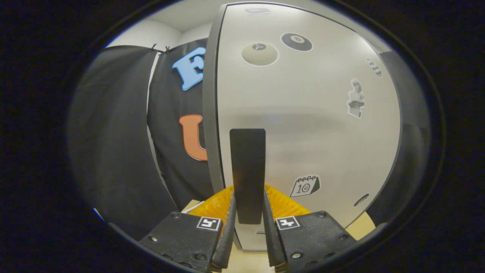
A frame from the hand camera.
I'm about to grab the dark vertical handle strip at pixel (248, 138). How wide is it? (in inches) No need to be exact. ~1 in
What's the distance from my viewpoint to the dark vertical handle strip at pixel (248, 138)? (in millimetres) ~105 mm
